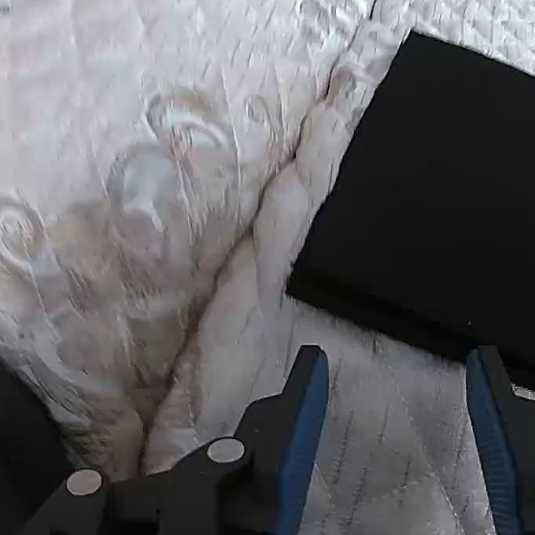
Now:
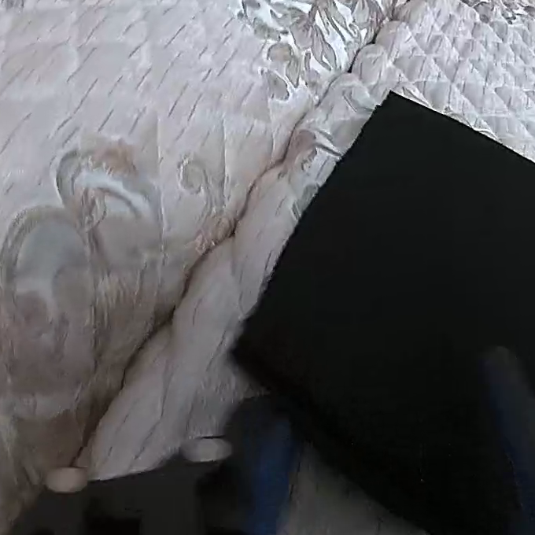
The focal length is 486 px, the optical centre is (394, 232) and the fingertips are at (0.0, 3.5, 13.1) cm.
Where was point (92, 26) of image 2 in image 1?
out of view
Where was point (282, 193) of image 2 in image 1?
[333, 118]
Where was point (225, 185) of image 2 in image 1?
[283, 118]
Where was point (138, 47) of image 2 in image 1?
[193, 12]
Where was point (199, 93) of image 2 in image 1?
[251, 45]
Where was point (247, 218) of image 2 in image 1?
[304, 144]
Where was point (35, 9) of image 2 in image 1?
out of view
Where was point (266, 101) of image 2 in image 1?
[306, 47]
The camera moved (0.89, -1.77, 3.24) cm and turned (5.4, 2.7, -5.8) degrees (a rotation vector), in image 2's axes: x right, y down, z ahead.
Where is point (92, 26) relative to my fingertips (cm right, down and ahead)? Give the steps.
Same point in image 1: out of view, so can't triangulate
Depth ~ 14.9 cm
Right of the camera ~ -11.7 cm
Down from the camera ~ -8.0 cm
From the fingertips = (right, down, depth) - fingertips = (-11.7, -8.0, 14.9) - (0.0, 3.5, 13.1) = (-11.7, -11.5, 1.8) cm
Between the fingers? no
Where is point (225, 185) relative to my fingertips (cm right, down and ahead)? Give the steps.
Same point in image 1: (283, 118)
Lens distortion: too large to triangulate
Depth ~ 16.7 cm
Right of the camera ~ -6.1 cm
Down from the camera ~ -1.7 cm
From the fingertips = (right, down, depth) - fingertips = (-6.1, -1.7, 16.7) - (0.0, 3.5, 13.1) = (-6.1, -5.2, 3.6) cm
Between the fingers? no
